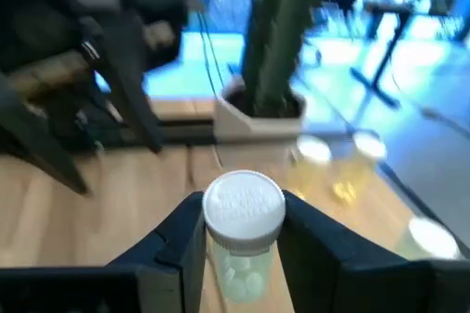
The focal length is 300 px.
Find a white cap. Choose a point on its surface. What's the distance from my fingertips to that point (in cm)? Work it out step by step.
Where the fingertips would meet: pixel (243, 203), depth: about 10.9 cm
White cap: pixel (242, 206), depth: about 9.1 cm
Forward = object depth - fingertip depth = 9.1 - 10.9 = -1.8 cm
Right of the fingertips: about -0.2 cm
Down from the fingertips: about -0.2 cm
Straight-line distance = sqrt(forward^2 + right^2 + down^2) = sqrt((-1.8)^2 + (-0.2)^2 + (-0.2)^2) = 1.8 cm
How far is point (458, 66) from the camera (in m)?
3.76
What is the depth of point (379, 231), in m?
0.26
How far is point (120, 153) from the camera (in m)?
0.52
